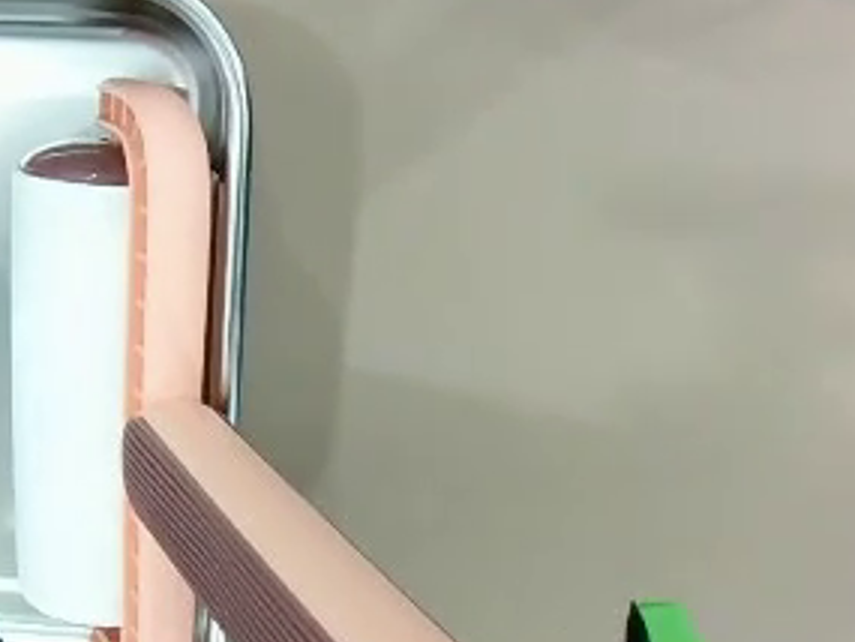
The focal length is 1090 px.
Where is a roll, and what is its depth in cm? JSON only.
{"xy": [70, 253], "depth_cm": 20.9}
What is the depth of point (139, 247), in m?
0.201
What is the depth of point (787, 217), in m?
0.267
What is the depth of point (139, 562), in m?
0.219
